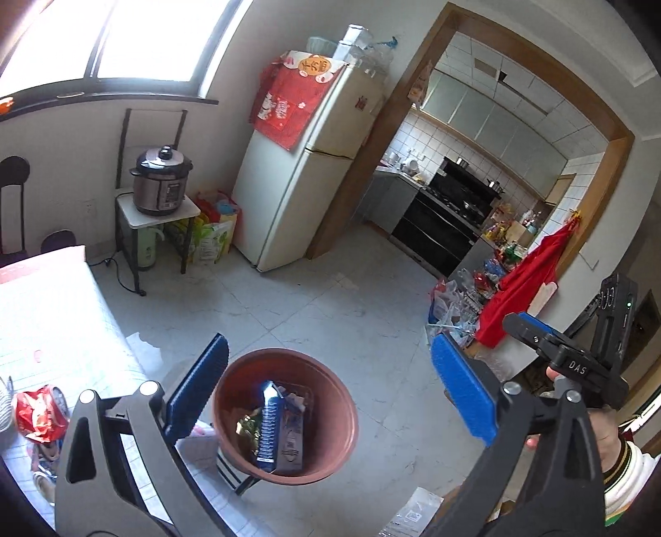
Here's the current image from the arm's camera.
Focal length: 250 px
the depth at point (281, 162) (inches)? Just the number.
52
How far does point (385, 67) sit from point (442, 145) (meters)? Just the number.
2.24
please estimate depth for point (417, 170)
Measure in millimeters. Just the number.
3124
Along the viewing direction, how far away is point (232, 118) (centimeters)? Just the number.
131
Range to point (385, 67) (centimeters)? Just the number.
115
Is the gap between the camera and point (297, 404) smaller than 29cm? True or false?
False
